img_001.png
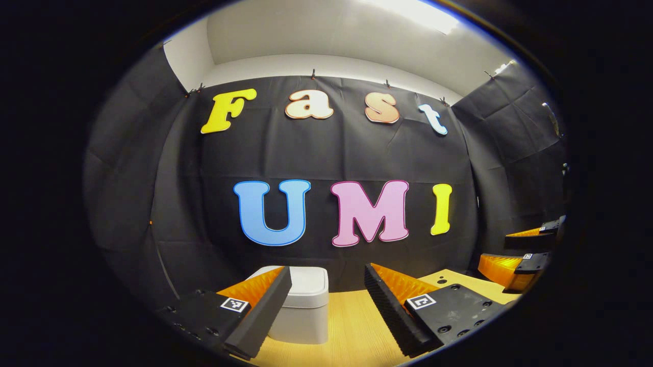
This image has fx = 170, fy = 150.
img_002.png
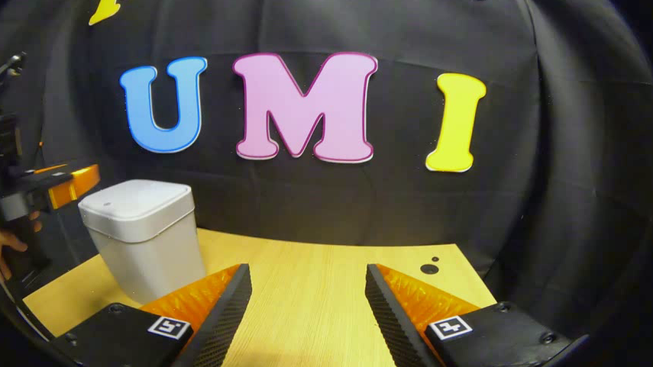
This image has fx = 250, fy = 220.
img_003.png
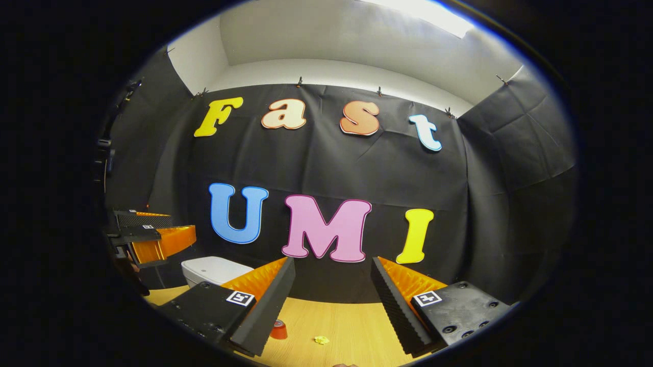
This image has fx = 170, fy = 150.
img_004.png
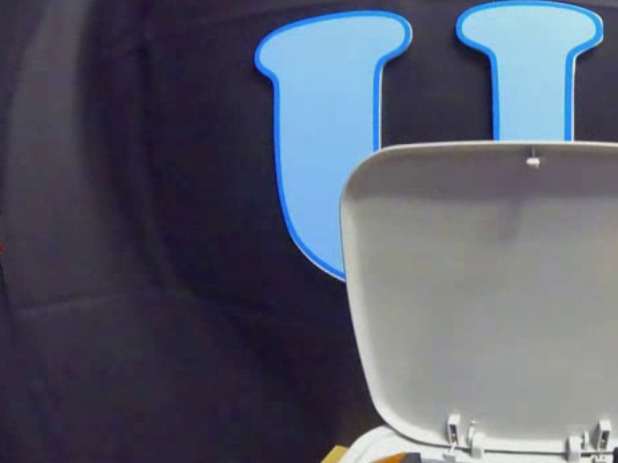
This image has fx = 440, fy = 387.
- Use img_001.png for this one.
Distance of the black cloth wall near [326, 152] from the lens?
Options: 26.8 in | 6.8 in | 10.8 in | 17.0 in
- 26.8 in
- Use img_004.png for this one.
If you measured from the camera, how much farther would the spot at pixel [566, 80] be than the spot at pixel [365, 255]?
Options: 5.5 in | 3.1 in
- 3.1 in
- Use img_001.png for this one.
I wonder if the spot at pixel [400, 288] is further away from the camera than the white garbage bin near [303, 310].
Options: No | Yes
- No
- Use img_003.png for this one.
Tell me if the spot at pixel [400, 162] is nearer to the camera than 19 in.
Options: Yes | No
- No
